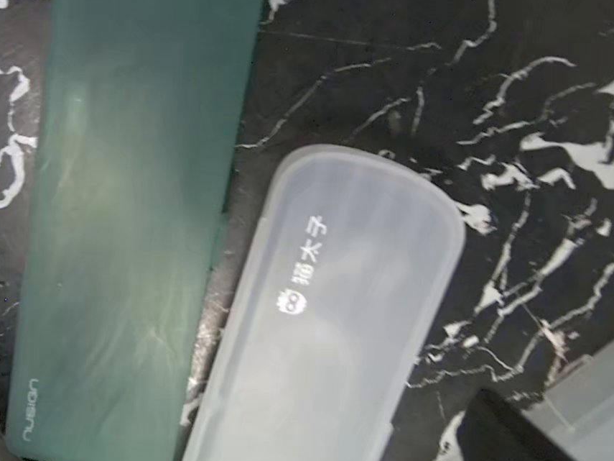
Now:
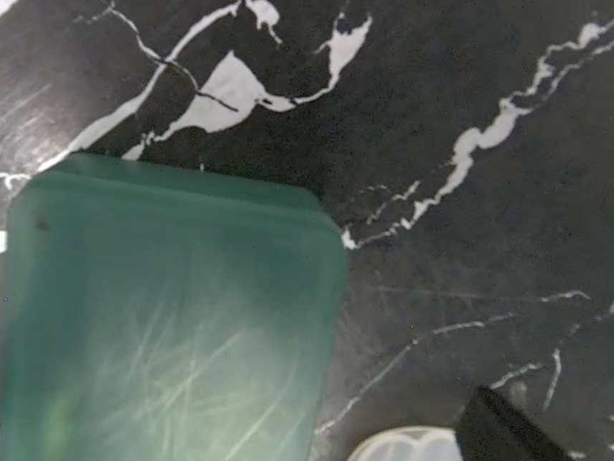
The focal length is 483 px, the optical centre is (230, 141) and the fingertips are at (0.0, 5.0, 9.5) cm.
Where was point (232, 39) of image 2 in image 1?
out of view
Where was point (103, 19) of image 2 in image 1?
out of view
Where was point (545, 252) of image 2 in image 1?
[411, 12]
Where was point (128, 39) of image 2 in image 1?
out of view
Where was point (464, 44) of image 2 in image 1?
out of view
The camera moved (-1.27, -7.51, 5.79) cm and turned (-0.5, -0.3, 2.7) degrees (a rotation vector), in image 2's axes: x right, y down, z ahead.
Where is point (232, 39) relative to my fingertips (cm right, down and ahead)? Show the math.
Match in image 1: out of view, so can't triangulate
Depth: about 11.0 cm
Right of the camera = (x - centre x) * depth / focal length = (232 - 230) * 11.0 / 483 = 0.0 cm
Down from the camera = (y - centre y) * depth / focal length = (39 - 141) * 11.0 / 483 = -2.3 cm
Offset = (right, down, depth) - fingertips = (0.0, -2.3, 11.0) - (0.0, 5.0, 9.5) = (0.0, -7.3, 1.5) cm
Between the fingers? no
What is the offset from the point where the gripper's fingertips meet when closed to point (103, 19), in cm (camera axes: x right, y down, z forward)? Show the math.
Match in image 1: out of view, so can't triangulate
Depth: about 11.0 cm
Right of the camera: about -2.9 cm
Down from the camera: about -2.6 cm
Offset = (right, down, depth) - fingertips = (-2.9, -2.6, 11.0) - (0.0, 5.0, 9.5) = (-2.9, -7.6, 1.5) cm
Between the fingers? no
